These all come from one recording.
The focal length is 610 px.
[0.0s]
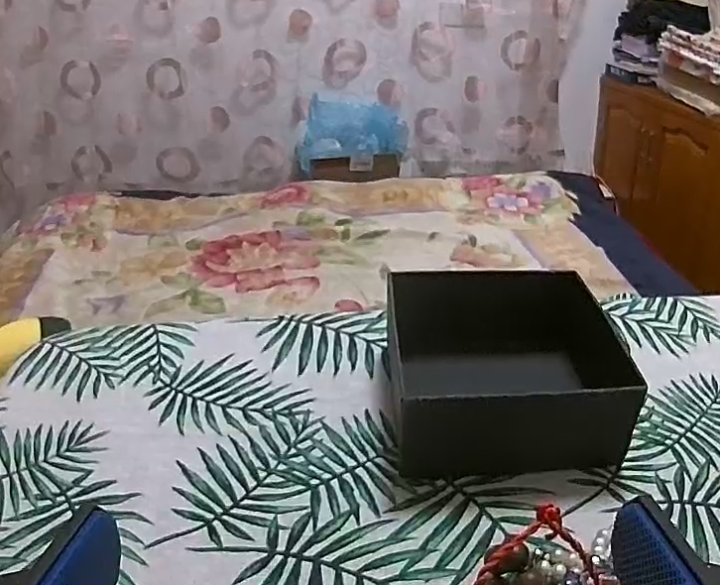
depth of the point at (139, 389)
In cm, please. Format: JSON {"result_cm": 38}
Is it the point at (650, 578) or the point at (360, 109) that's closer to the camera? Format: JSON {"result": "point at (650, 578)"}
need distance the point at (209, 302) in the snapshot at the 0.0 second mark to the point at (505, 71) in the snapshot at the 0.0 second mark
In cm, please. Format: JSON {"result_cm": 155}
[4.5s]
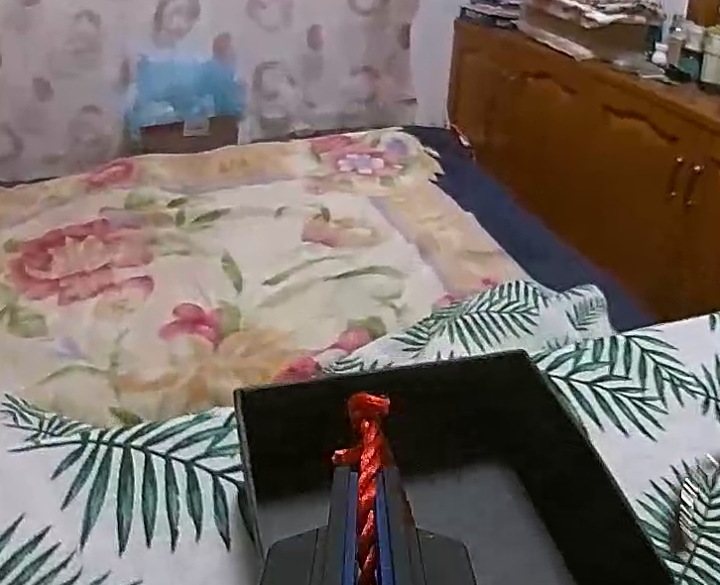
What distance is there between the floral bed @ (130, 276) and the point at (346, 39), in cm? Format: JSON {"result_cm": 136}
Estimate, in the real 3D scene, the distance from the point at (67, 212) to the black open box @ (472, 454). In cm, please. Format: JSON {"result_cm": 107}
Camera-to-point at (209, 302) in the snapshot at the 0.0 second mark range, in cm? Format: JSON {"result_cm": 106}
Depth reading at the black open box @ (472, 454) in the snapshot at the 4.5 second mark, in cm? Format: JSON {"result_cm": 27}
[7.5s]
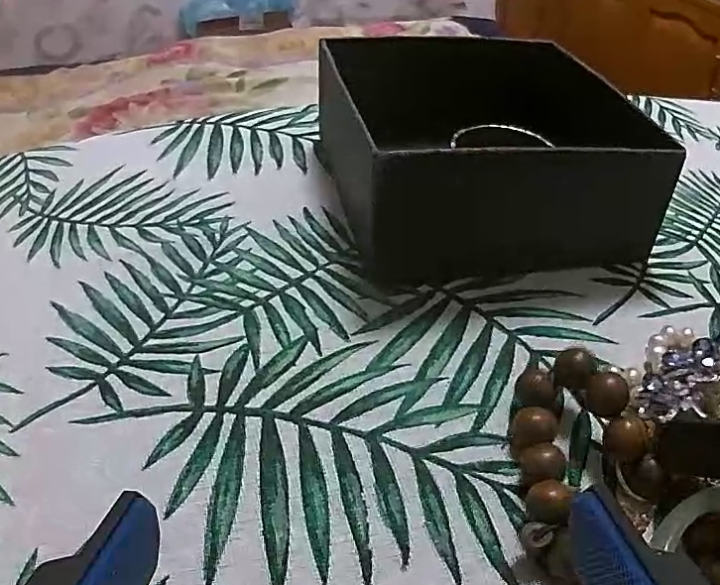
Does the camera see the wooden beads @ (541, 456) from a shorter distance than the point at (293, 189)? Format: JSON {"result": true}
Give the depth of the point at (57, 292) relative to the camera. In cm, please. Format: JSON {"result_cm": 23}
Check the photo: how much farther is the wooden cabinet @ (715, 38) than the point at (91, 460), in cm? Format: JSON {"result_cm": 108}
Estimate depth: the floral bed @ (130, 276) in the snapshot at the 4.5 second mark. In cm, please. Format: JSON {"result_cm": 94}
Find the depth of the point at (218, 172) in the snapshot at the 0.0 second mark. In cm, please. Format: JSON {"result_cm": 218}
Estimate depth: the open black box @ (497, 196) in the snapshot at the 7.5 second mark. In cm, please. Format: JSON {"result_cm": 21}
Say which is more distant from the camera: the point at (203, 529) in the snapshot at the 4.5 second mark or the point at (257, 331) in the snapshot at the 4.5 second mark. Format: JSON {"result": "point at (257, 331) in the snapshot at the 4.5 second mark"}
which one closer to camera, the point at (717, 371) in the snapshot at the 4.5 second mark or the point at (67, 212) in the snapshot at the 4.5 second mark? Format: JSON {"result": "point at (717, 371) in the snapshot at the 4.5 second mark"}
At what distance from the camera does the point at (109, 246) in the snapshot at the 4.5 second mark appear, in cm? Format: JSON {"result_cm": 101}
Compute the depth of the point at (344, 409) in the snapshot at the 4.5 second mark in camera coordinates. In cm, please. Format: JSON {"result_cm": 25}
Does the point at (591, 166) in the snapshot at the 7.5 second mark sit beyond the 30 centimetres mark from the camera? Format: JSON {"result": false}
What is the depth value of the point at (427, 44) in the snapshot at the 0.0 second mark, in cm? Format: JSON {"result_cm": 206}
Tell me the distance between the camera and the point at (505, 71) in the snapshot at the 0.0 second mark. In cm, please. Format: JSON {"result_cm": 210}
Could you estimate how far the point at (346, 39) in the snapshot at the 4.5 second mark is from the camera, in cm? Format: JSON {"result_cm": 196}
